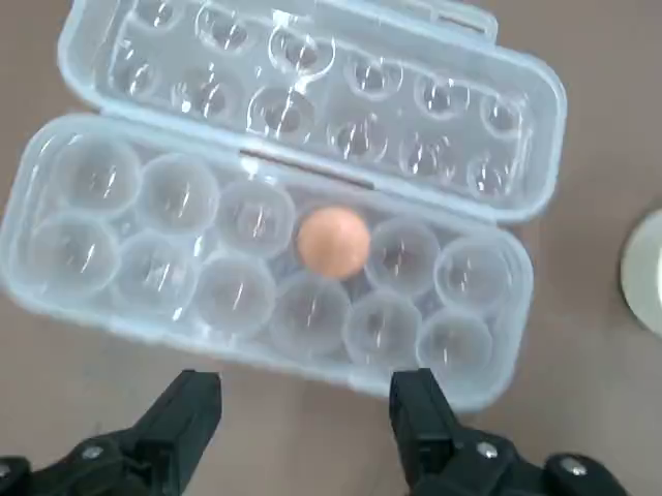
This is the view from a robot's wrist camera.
Camera-to-point at [469, 176] range (cm)?
=> 26.1 centimeters
From where this photo was taken, how far away is the point at [146, 155] (cm)?
=> 23.6 centimeters
What's the camera depth reading for the point at [53, 217] (cm)?
=> 23.0 centimeters
Along the viewing direction, how far away is the point at [516, 400] (cm)?
=> 28.3 centimeters
Say the depth of the point at [600, 250]. I need it in cm.
=> 28.5 centimeters
distance from camera to the point at [318, 62] (cm)?
=> 25.7 centimeters
Distance of the point at [548, 159] from the lens (cm)?
=> 25.0 centimeters
